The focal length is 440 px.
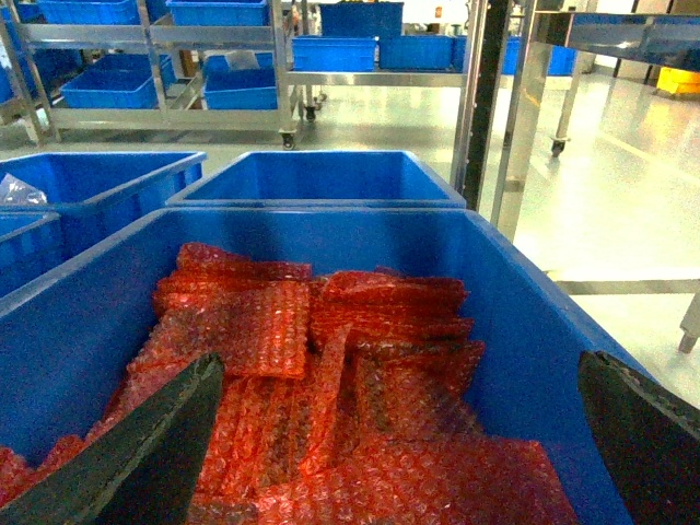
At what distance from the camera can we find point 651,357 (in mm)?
1024

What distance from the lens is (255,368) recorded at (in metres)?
0.33

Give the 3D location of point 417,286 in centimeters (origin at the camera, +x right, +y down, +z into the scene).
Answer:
(5.6, 1.2, 40.8)

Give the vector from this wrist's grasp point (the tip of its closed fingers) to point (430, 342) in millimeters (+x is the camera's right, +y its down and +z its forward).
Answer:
(56, 39, 288)

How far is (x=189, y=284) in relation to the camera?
421 mm

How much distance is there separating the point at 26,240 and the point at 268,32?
84.56 inches

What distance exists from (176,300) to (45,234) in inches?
6.35

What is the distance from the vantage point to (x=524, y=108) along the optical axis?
698mm

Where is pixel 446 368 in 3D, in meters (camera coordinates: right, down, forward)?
(0.079, 0.084, 0.389)

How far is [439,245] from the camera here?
496 millimetres

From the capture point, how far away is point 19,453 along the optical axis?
250 millimetres

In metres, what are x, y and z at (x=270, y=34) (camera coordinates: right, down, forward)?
(-0.436, -1.205, 2.206)

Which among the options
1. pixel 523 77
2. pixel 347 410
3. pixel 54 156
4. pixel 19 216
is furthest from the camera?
pixel 54 156

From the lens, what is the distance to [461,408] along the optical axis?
0.37 m

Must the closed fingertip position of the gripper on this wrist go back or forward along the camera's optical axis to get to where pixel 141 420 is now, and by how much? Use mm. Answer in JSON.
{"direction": "back", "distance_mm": 26}

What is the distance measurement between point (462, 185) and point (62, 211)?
23.31 inches

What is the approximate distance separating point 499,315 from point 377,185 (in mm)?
646

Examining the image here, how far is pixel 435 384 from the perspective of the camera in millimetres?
376

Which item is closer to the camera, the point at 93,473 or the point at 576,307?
the point at 93,473

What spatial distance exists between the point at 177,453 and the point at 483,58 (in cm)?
72.9

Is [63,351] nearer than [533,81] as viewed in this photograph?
Yes

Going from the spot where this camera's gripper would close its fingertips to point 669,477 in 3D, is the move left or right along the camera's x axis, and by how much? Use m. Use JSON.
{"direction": "right", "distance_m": 0.044}

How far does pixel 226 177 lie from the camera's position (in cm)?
70.2

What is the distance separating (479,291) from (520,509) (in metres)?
0.21

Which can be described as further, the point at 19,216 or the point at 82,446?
the point at 19,216

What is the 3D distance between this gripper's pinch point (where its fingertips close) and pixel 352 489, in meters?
0.15

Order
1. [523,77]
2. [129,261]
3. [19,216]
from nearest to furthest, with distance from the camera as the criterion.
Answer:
[129,261] < [19,216] < [523,77]
